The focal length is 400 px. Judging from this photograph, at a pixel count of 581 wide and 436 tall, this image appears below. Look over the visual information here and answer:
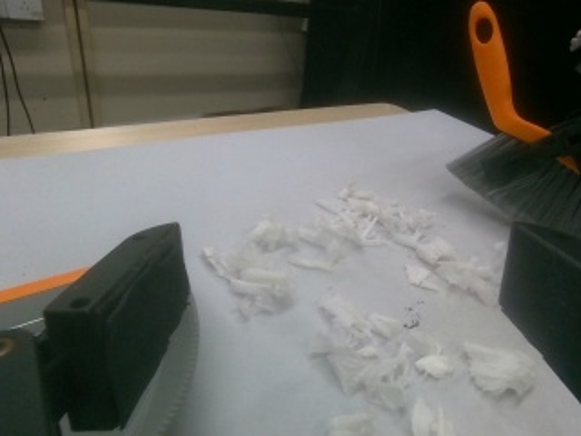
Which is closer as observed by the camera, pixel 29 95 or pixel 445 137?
pixel 445 137

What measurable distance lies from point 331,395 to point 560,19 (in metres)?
0.981

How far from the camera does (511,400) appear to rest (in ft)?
0.680

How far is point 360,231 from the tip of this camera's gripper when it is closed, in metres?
0.216

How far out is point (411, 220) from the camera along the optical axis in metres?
0.350

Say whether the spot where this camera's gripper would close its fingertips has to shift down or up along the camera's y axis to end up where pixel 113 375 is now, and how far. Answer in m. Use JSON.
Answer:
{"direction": "down", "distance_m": 0.018}

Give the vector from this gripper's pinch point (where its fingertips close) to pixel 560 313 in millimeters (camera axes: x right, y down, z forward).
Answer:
(40, 11, -37)

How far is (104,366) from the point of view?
0.064 metres

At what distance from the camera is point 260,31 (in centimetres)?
155.6

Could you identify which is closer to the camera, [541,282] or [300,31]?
[541,282]

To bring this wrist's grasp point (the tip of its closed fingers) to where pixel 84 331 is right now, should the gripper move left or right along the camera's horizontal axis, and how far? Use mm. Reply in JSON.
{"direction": "left", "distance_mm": 46}

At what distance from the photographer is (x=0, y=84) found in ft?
3.808

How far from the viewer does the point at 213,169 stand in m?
0.381

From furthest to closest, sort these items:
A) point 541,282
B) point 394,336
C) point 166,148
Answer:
1. point 166,148
2. point 394,336
3. point 541,282

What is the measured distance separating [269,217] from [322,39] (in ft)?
4.500

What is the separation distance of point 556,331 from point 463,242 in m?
0.273

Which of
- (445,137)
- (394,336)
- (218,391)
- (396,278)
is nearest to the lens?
(218,391)

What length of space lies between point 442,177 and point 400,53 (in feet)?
3.204

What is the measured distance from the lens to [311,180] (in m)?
0.390

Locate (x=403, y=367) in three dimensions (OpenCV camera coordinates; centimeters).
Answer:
(6.3, 8.4, 21.7)

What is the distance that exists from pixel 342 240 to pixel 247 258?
79 millimetres

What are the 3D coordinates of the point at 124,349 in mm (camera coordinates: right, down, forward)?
(-29, 23, 69)

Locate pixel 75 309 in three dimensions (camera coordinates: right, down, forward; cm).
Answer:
(-3.3, 1.4, 6.2)

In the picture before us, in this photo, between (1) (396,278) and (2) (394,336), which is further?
(1) (396,278)

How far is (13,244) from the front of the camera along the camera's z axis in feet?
0.853

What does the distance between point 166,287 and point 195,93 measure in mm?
1583

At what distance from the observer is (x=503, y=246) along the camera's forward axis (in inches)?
13.20
